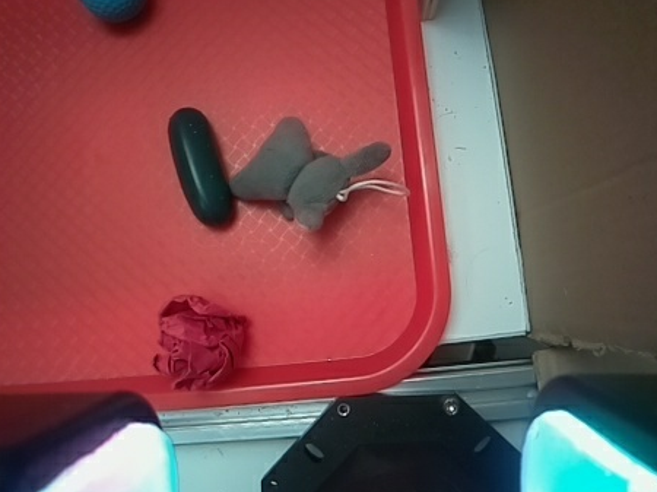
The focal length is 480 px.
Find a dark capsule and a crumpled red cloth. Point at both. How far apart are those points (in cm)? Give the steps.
Dark capsule: at (199, 164), depth ≈ 27.5 cm
Crumpled red cloth: at (199, 339), depth ≈ 25.7 cm
Difference in the image plane ≈ 9.7 cm
Depth difference = 27.5 − 25.7 = 1.8 cm
Total distance = √(difference in the image plane² + depth difference²) = √(9.7² + 1.8²) = 9.9 cm
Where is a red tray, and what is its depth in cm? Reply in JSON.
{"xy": [38, 270], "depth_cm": 29.3}
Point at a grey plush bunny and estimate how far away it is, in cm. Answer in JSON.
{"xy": [305, 175], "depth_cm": 26.0}
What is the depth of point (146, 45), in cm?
30.2
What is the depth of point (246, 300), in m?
0.29
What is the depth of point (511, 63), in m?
0.27
